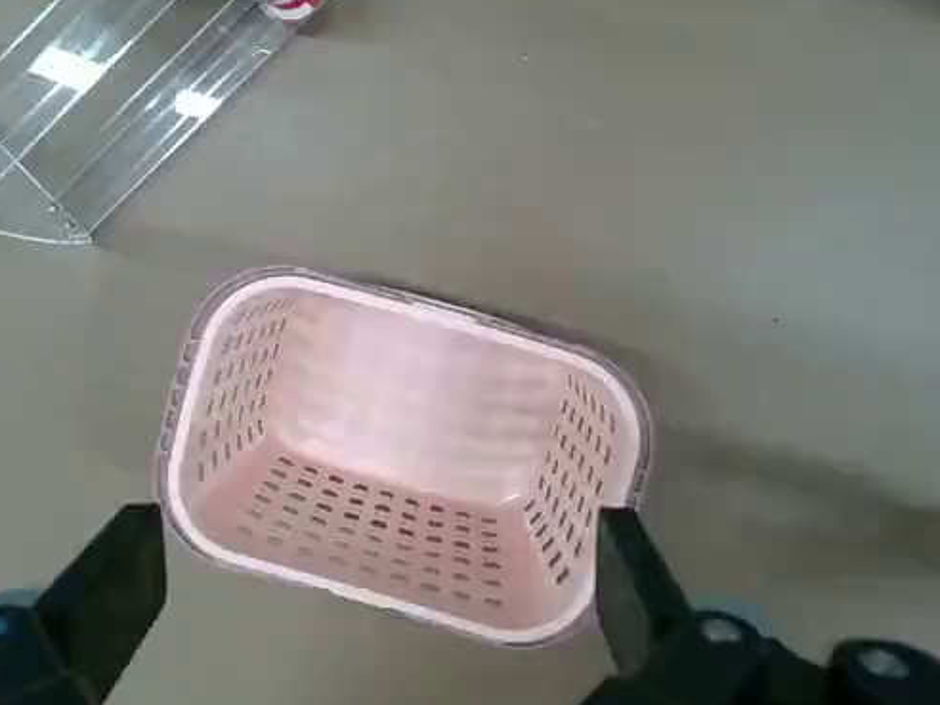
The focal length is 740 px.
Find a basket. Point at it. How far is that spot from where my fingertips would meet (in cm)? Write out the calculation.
Where the fingertips would meet: pixel (384, 518), depth ≈ 15.6 cm
Basket: pixel (253, 327), depth ≈ 53.8 cm
Ahead = object depth - fingertip depth = 53.8 - 15.6 = 38.2 cm
Right of the fingertips ≈ -11.5 cm
Down from the fingertips ≈ -1.5 cm
Distance = sqrt(ahead^2 + right^2 + down^2) = sqrt(38.2^2 + (-11.5)^2 + (-1.5)^2) = 39.9 cm
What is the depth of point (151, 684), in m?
0.67
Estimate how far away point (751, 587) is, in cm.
64.1
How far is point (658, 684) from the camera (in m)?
0.08
